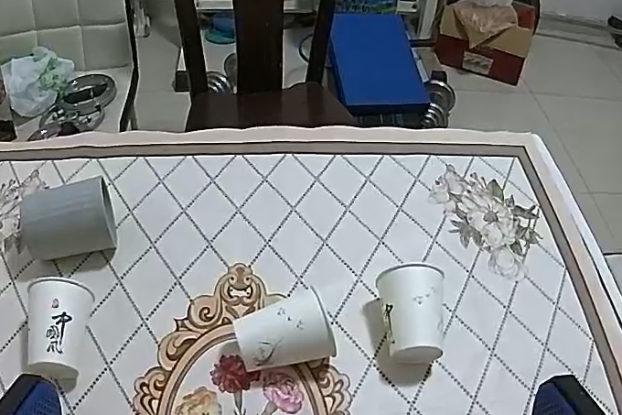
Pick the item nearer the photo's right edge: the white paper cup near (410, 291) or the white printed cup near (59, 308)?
the white paper cup
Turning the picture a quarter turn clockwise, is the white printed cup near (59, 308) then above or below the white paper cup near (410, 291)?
above
